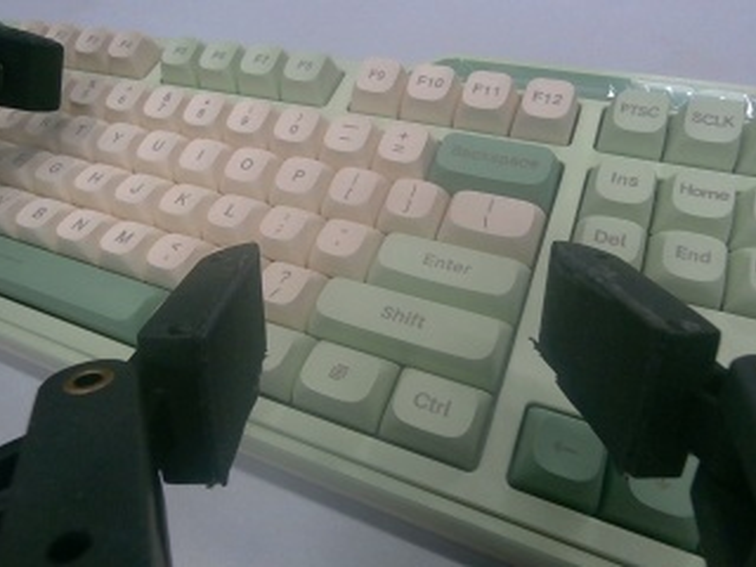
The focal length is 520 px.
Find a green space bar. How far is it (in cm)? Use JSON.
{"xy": [105, 301], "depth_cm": 14.5}
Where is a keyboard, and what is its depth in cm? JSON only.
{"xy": [405, 176], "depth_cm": 15.8}
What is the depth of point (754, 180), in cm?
13.4
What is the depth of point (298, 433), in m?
0.124
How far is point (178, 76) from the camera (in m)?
0.202
